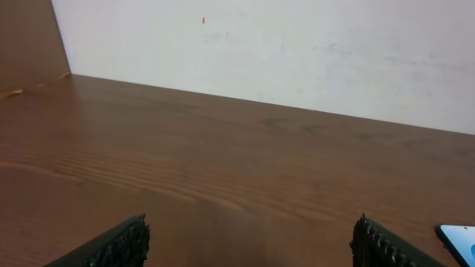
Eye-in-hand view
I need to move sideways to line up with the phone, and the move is 26 centimetres to the right.
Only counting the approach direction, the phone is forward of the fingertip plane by 15 centimetres.
